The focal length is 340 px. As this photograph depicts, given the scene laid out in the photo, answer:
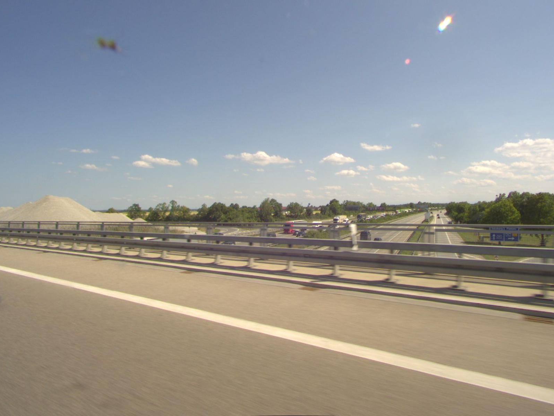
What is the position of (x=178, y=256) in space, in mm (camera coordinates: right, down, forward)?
(-3441, 1627, 12107)

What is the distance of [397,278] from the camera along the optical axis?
24.4 feet

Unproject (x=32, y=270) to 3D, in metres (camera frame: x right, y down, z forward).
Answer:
(-6.92, 1.72, 9.93)

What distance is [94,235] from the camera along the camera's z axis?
16.8 metres

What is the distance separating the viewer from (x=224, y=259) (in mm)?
10985

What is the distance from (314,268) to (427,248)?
3182 millimetres

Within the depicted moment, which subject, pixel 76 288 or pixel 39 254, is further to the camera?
pixel 39 254

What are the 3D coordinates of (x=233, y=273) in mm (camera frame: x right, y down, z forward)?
(-1113, 1626, 8829)

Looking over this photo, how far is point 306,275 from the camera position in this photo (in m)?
8.10

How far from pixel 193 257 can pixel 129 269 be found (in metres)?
2.14

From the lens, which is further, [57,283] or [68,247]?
[68,247]

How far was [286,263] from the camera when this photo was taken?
9829 mm

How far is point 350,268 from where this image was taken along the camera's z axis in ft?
28.3

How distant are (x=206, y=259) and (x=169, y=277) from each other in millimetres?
2507

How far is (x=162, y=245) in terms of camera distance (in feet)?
38.0

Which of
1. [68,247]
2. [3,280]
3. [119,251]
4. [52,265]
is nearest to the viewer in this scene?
[3,280]

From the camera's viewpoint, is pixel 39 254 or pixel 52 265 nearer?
pixel 52 265

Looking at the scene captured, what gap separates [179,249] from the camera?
11.0 metres

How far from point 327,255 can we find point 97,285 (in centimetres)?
521

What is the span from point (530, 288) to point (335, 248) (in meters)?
3.87

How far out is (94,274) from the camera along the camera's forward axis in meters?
9.27

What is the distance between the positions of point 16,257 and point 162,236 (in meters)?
6.19

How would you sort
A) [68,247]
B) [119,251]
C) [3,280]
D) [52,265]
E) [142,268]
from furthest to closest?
[68,247] > [119,251] > [52,265] > [142,268] > [3,280]
